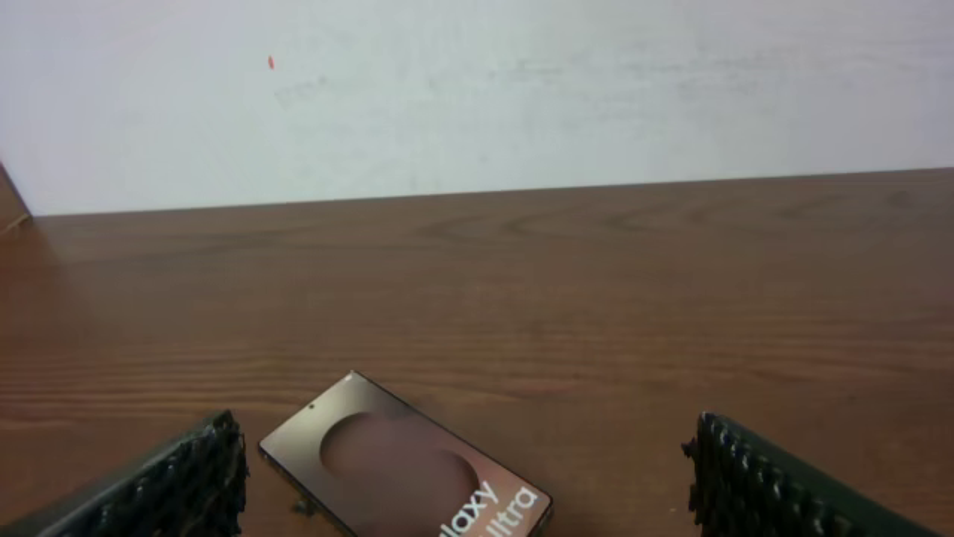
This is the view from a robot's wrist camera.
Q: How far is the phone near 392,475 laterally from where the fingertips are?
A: 4.9 cm to the left.
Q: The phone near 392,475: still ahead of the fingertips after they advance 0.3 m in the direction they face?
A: No.
